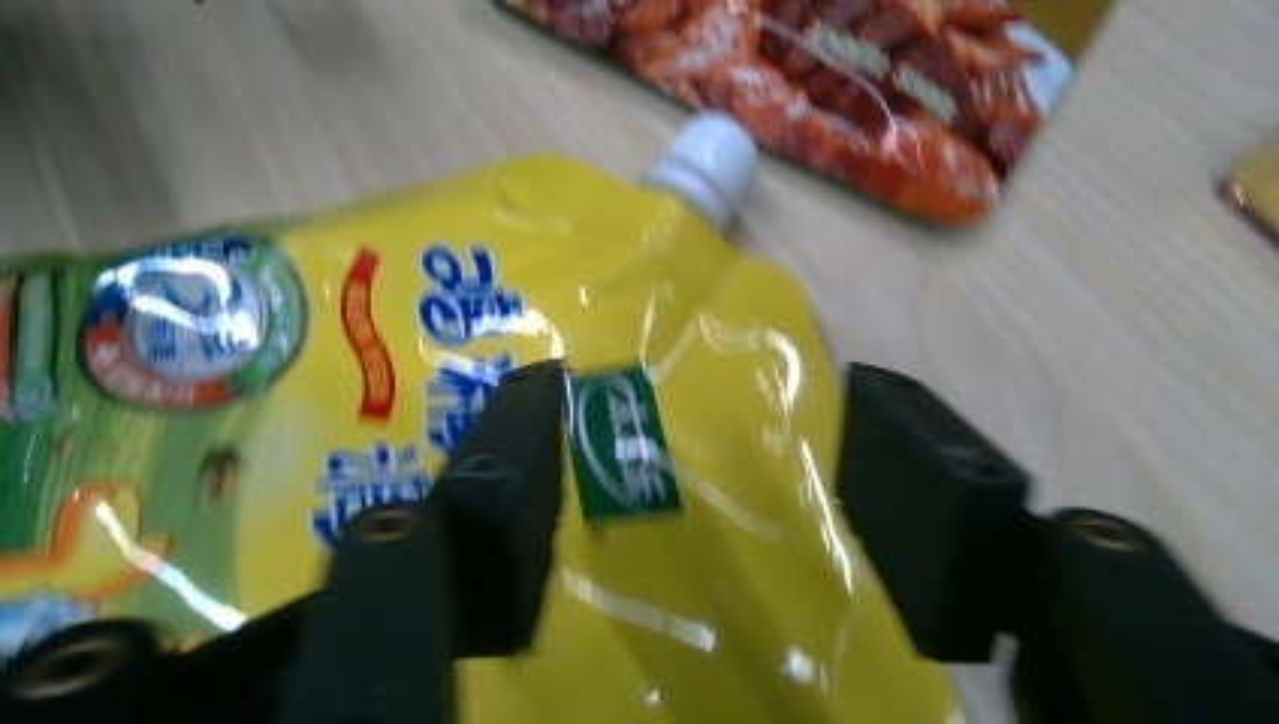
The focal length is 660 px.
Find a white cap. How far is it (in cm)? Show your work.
Position in the image: (704, 170)
Edges: (675, 143), (747, 187)
Apparent span = √((747 − 675)² + (187 − 143)²) = 84 px
True span ≈ 1.9 cm
Distance = focal length × true span ÷ apparent span = 660 × 1.9 ÷ 84 = 14.9 cm
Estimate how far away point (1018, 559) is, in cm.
7.0
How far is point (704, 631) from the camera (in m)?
0.115
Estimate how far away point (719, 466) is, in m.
0.125
